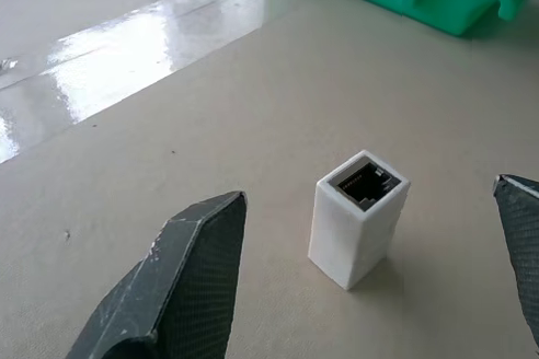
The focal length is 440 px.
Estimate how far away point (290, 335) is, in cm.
11.9
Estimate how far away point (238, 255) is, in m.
0.107
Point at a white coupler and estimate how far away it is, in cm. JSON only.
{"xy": [356, 216], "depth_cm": 10.7}
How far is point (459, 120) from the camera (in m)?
0.193
